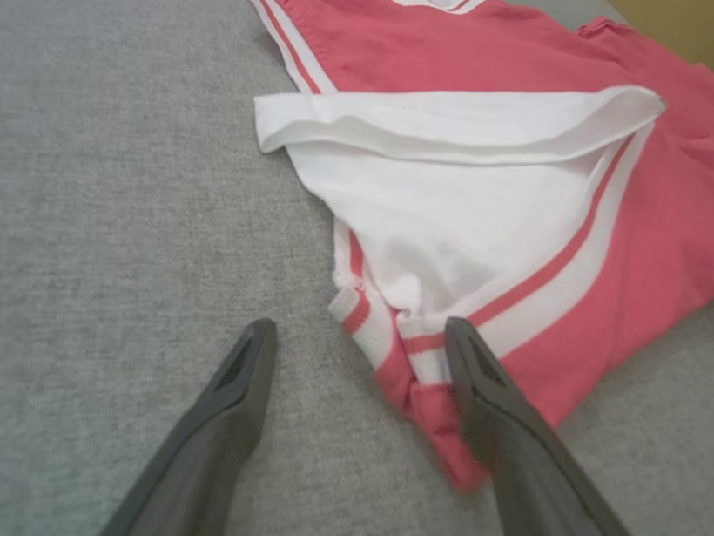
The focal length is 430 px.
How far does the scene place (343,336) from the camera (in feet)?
0.335

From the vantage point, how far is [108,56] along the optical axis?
14.3 cm

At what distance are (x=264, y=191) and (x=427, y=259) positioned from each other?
50mm

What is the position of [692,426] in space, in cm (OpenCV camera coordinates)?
(9.7, 4.6, 11.6)

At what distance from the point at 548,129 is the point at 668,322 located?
0.074 meters

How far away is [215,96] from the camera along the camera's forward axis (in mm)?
144

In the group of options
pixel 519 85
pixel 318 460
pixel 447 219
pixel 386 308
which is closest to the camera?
pixel 318 460

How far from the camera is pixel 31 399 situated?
0.075m

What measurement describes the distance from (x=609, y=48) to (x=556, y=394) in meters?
0.289

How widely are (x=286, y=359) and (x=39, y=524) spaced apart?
0.051m

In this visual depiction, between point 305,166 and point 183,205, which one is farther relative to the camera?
point 305,166

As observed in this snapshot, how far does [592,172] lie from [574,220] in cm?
2.8

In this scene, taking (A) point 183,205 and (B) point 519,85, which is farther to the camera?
(B) point 519,85

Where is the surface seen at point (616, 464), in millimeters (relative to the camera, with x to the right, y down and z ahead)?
(66, 49, 102)

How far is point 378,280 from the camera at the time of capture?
4.31 inches

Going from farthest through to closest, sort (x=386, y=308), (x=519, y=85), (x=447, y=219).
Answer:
(x=519, y=85)
(x=447, y=219)
(x=386, y=308)

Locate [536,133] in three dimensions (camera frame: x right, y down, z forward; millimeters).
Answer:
(62, -46, 148)

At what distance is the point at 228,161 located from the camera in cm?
12.6

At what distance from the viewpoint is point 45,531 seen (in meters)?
0.064

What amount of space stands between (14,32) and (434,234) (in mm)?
152

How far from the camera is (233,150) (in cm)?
12.9

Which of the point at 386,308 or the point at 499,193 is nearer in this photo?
the point at 386,308

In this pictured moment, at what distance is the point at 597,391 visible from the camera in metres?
0.113
